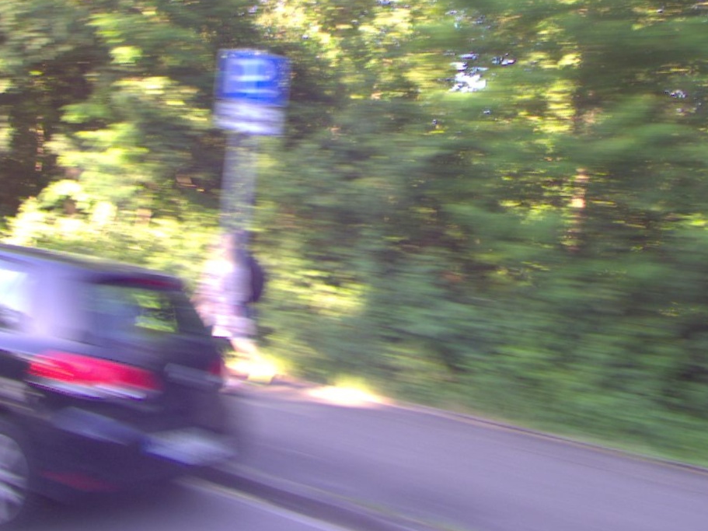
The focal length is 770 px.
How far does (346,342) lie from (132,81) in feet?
19.3

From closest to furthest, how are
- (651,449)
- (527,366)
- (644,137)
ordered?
(651,449)
(644,137)
(527,366)

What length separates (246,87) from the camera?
254 inches

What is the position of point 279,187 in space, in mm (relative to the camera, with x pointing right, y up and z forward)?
(-1102, 1093, 11162)

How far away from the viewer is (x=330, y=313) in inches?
425

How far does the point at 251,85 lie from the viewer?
648 cm

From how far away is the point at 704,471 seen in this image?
7337mm

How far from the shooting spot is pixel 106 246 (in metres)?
12.3

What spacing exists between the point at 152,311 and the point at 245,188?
7.06m

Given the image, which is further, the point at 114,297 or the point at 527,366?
the point at 527,366

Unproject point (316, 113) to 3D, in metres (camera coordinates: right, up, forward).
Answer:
(-0.79, 2.96, 15.60)

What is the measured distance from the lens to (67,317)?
392cm

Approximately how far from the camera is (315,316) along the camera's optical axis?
35.5 feet

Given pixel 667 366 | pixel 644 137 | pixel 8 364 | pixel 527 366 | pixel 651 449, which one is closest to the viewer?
pixel 8 364

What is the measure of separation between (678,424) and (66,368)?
684cm

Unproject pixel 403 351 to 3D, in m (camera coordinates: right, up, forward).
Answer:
(0.58, -1.00, 9.35)

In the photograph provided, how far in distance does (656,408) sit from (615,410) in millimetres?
454

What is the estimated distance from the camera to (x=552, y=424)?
27.8 ft

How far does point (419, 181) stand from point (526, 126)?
5.92 ft

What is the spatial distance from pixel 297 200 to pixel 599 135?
4.12 metres

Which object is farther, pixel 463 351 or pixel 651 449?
pixel 463 351

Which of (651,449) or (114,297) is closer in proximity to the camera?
(114,297)

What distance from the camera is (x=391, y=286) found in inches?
427
